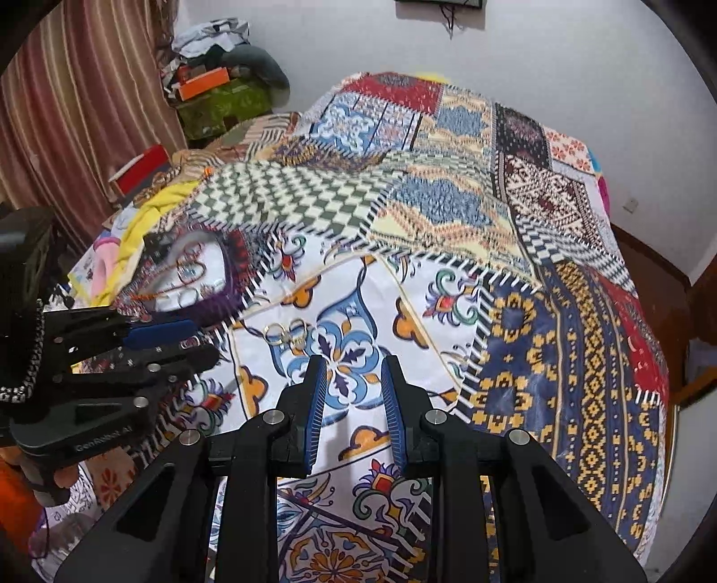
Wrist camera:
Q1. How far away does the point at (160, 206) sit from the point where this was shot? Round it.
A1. Roughly 17 in

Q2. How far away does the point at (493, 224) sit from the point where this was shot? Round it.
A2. Roughly 11 in

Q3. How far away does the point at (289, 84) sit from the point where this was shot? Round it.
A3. Roughly 51 in

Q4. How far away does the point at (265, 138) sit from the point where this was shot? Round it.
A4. Roughly 35 in

